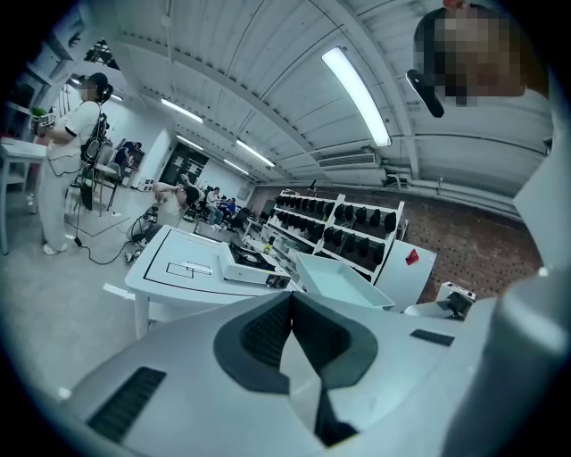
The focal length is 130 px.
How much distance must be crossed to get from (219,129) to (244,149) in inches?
41.72

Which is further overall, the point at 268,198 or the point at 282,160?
the point at 268,198

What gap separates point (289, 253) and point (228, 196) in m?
3.857

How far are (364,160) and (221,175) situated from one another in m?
4.932

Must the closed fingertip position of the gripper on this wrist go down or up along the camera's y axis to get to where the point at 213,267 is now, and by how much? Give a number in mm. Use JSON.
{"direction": "down", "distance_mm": 129}

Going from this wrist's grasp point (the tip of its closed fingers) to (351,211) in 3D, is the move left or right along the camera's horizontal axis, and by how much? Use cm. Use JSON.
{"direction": "right", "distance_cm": 97.0}

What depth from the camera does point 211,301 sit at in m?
0.363

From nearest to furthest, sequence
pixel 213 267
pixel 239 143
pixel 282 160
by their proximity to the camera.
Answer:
pixel 213 267 → pixel 239 143 → pixel 282 160

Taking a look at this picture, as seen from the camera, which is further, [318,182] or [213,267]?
[318,182]

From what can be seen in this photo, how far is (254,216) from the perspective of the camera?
5025 millimetres

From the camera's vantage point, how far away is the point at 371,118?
1.087 meters

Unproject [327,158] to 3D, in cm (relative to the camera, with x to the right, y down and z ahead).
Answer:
(91.9, -163.2, 288.6)

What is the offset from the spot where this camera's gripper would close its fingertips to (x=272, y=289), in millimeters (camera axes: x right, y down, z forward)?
(-87, 251, 519)

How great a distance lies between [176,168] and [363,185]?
6.474 meters

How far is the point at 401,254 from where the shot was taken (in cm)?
132.4

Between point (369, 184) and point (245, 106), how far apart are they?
305.8 cm

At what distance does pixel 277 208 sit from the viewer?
372.6 cm

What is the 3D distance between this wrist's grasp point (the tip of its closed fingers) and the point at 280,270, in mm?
620

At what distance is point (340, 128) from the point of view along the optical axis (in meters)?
1.916

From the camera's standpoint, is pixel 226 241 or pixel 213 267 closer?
pixel 213 267

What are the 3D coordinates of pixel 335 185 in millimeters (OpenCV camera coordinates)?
(1195, -1085, 3219)

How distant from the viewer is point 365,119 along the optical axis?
1.141 metres

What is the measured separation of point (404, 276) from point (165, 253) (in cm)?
205.8

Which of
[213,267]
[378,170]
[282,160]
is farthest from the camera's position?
[282,160]

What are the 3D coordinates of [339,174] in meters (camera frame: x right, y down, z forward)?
(1.135, -1.198, 2.790)

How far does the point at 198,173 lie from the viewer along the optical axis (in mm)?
4629

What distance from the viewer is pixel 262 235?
3693 millimetres
